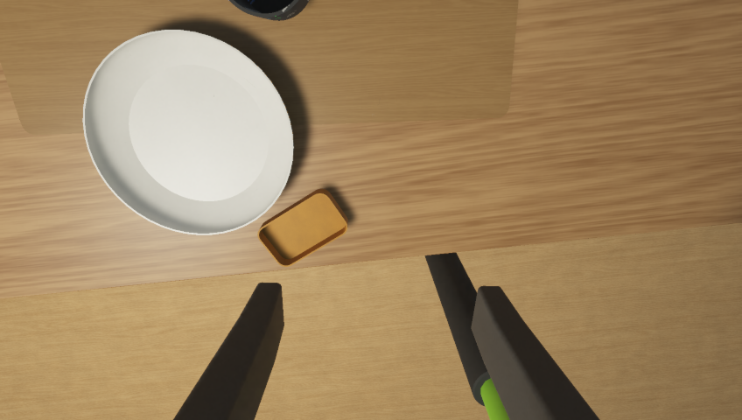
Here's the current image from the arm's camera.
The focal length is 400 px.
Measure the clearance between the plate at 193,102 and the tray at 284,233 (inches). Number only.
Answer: 0.8
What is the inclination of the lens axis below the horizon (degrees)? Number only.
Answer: 69
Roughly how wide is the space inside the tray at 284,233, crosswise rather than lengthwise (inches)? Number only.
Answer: 2.7
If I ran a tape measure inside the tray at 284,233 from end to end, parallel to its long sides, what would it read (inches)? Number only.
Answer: 4.7
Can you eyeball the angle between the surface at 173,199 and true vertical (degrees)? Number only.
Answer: 66
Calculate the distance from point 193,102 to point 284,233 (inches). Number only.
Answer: 8.7
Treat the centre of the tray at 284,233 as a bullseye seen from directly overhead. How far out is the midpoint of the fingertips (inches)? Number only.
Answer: 6.6
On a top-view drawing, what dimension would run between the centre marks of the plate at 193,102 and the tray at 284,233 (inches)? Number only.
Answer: 7.5
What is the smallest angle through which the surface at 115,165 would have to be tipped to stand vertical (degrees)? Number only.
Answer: 52
